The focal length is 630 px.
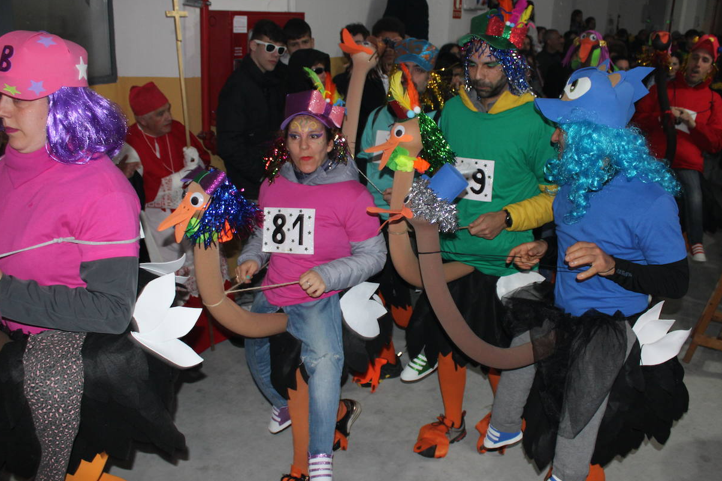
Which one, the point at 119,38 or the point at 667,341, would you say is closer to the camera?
the point at 667,341

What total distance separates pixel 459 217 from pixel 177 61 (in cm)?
292

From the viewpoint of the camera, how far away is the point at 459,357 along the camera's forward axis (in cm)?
281

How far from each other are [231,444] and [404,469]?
32.5 inches

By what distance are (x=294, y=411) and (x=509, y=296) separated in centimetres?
99

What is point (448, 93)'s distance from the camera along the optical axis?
3825mm

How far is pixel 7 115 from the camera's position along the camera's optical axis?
178 centimetres

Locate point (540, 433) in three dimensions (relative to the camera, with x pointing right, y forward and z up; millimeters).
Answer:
(649, 2270, -696)

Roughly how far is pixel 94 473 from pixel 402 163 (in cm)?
145

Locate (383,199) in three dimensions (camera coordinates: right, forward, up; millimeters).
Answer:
(115, 3279, 214)

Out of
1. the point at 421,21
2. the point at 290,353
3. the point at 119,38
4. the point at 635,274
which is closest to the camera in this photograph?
the point at 635,274

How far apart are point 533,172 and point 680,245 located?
2.72 ft

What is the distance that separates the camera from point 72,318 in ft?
5.78

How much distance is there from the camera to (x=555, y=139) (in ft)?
7.28

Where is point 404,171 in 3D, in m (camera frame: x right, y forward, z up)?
(0.16, 2.25, 0.25)

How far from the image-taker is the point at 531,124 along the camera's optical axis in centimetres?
263

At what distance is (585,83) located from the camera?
217cm

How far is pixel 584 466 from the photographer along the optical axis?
2.14 metres

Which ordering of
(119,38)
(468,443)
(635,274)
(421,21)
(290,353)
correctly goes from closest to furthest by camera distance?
(635,274), (290,353), (468,443), (119,38), (421,21)

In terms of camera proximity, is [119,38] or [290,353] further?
[119,38]

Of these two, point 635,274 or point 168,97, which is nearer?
point 635,274

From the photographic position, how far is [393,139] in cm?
225

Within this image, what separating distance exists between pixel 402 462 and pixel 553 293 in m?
1.09
